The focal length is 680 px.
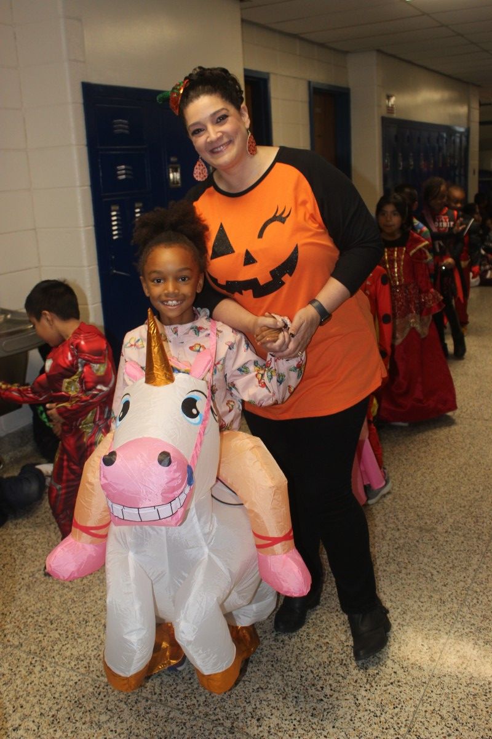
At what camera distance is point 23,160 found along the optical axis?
12.0 feet

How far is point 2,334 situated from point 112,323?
39.0 inches

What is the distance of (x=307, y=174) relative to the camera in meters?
1.62

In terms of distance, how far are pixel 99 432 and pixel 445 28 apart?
18.4 ft

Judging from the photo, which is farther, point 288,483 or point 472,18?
point 472,18

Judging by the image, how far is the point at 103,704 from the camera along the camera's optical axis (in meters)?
1.77

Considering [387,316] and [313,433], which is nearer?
[313,433]

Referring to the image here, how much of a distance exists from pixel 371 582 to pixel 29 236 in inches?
109

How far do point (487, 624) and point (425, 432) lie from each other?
159cm

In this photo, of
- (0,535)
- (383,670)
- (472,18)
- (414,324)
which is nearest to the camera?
(383,670)

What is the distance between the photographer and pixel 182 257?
1569 mm

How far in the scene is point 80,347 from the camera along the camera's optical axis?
2.35 metres

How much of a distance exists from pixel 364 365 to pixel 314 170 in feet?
1.61

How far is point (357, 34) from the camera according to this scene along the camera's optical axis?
6.17 m

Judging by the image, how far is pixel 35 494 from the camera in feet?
9.30

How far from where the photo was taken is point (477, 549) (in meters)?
2.39

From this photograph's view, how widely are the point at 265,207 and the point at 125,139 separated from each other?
252 centimetres

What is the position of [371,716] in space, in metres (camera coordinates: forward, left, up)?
(1.67, -0.31, -0.85)

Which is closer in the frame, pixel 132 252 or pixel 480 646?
pixel 480 646

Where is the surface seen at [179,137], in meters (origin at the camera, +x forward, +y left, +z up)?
(4.27, 0.41, 1.45)

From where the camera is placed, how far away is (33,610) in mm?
2182

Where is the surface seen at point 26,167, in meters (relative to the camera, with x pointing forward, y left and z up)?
(3.68, 1.18, 1.09)

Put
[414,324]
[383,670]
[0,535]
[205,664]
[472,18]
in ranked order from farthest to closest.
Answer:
[472,18] > [414,324] > [0,535] > [383,670] > [205,664]
